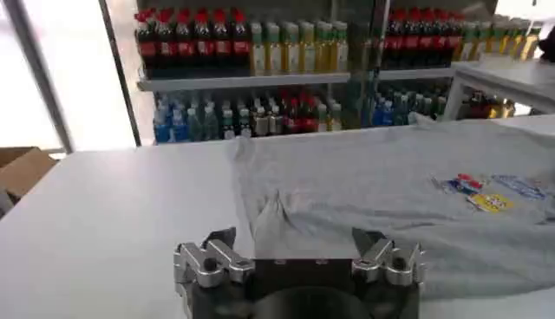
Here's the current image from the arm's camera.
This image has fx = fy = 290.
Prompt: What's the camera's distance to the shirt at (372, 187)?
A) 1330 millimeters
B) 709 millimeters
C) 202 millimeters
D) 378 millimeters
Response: D

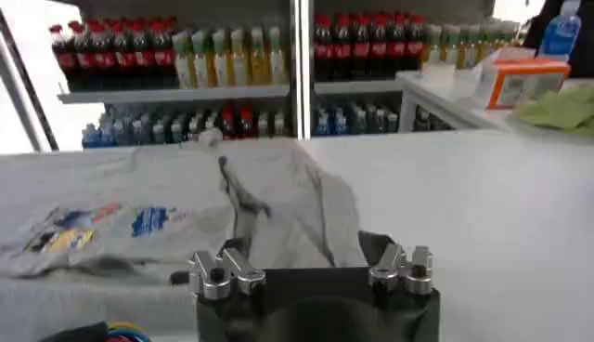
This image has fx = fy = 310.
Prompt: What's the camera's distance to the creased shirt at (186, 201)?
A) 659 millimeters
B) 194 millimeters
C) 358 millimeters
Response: C

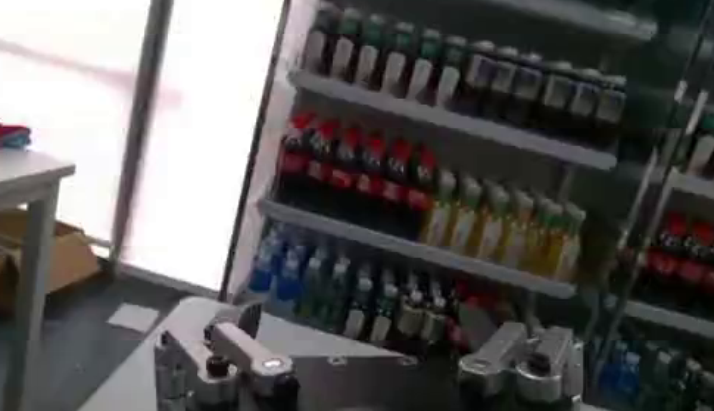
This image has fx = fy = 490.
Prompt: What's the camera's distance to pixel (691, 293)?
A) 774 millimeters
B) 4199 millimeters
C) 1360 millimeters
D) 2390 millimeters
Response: C

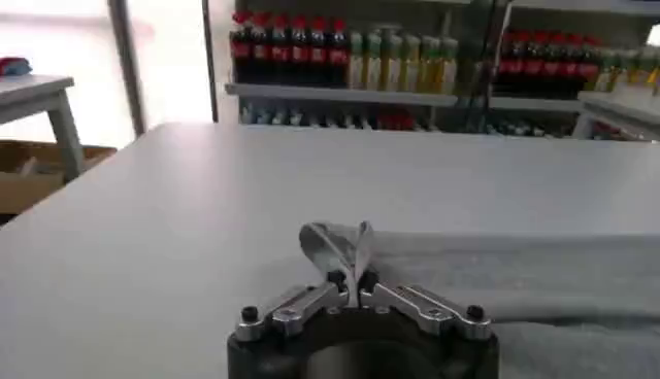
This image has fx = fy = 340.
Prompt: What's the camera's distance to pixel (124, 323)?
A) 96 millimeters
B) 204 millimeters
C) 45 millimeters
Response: B

